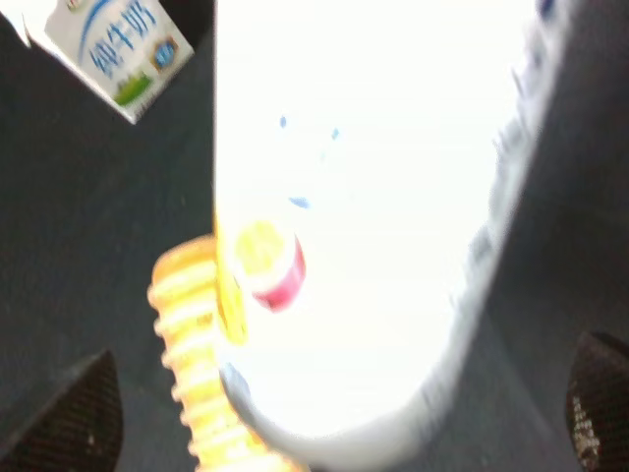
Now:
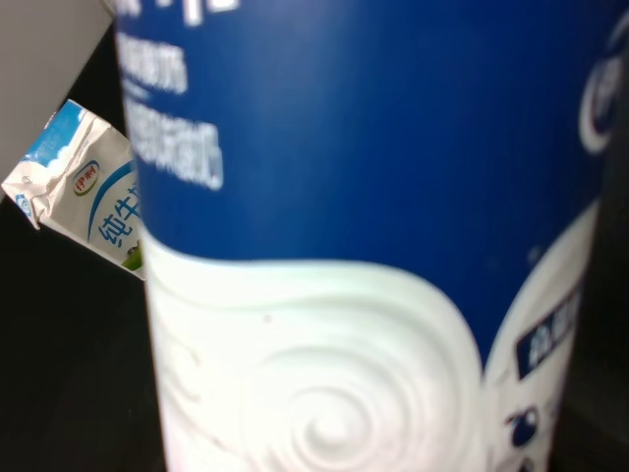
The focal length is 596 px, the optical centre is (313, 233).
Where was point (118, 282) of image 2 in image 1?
[105, 119]
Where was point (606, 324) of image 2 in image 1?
[593, 184]
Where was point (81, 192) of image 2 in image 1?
[73, 6]
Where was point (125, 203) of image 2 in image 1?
[117, 27]
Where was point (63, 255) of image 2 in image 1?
[46, 88]
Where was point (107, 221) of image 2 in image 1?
[98, 45]
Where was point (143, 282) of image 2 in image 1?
[132, 121]
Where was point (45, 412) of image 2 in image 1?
[29, 241]
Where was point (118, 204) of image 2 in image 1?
[110, 27]
